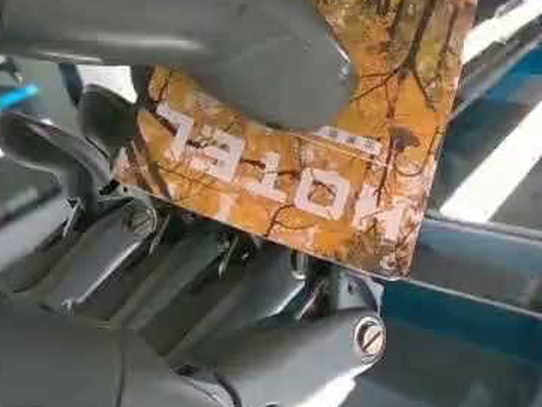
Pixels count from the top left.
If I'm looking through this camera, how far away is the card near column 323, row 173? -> 0.12m
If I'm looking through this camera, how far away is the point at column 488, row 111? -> 3.51m
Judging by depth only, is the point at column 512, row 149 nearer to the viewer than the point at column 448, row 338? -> nope
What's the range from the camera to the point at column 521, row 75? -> 3.76m
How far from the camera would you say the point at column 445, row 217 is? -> 2.55m
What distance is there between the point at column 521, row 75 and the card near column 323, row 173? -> 4.01m
